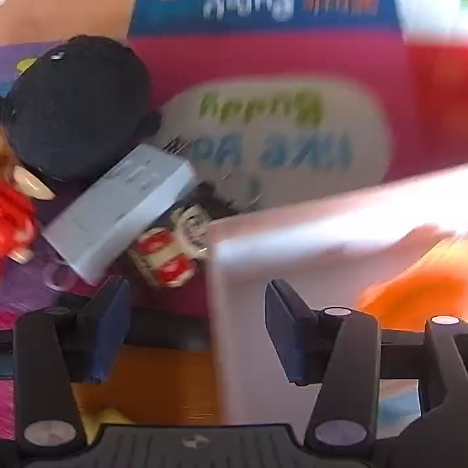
Query: which way should the white flat box seen at 123,212 move sideways to be horizontally centered in the image? one word please.
Result: right
Query: To get the plush onto the white flat box seen at 123,212, is the required image direction down or up?
Result: down
Query: In which direction, left or right, would the plush need to slide to be horizontally centred in this wrist-camera image?
Result: right
